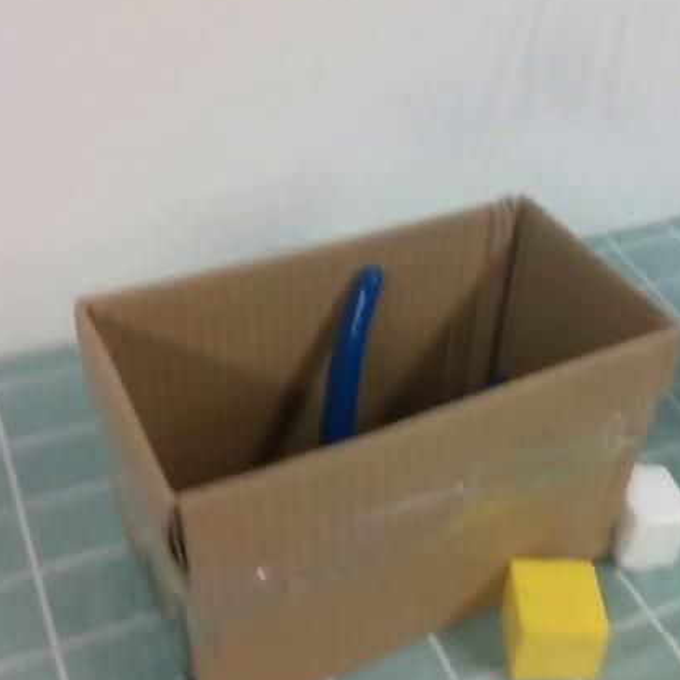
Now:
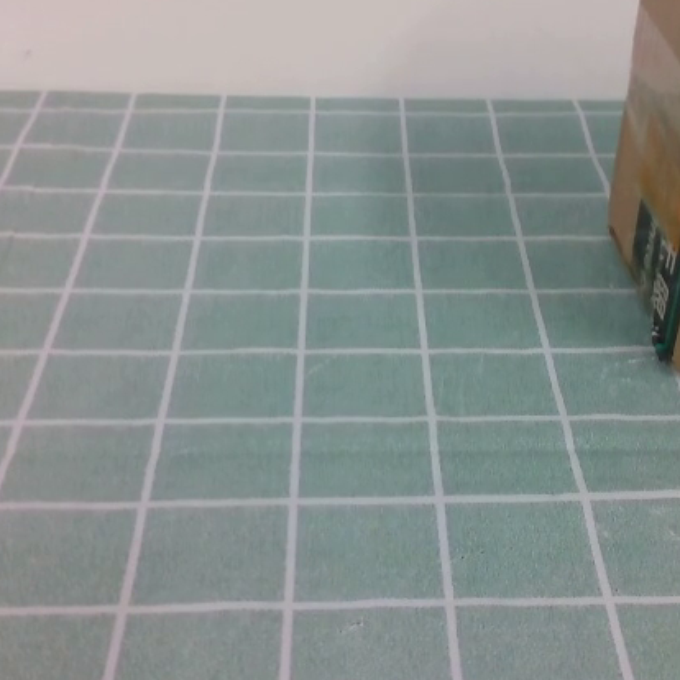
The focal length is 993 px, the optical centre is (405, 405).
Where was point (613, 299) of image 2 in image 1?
[141, 633]
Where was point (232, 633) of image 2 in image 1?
out of view
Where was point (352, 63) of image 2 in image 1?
out of view
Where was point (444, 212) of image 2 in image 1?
out of view
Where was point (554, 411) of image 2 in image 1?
out of view
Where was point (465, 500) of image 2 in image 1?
out of view
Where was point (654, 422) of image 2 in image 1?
out of view
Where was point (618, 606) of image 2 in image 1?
out of view
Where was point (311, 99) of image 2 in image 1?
out of view
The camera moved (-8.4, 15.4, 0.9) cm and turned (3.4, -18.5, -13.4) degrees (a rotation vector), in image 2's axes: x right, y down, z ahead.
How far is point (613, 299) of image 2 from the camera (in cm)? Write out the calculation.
Same point in image 1: (141, 633)
Lens distortion: small
With the camera's turn undone = (141, 633) rotated by (-3.4, 18.5, 13.4) degrees = (413, 656)
Shift in y = 656 - 299 = 357 px
Pixels from centre = 656 - 405 = 251 px
Depth = (focal length × move down - pixels from centre × move ahead) / shift = (993 × 15.4 - 251 × 0.9) / 357 = (15292.2 - 225.9) / 357 = 15066.3 / 357 = 42.2 cm
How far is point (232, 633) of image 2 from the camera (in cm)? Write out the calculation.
Same point in image 1: out of view, so can't triangulate
Estimated depth ≈ 29.2 cm
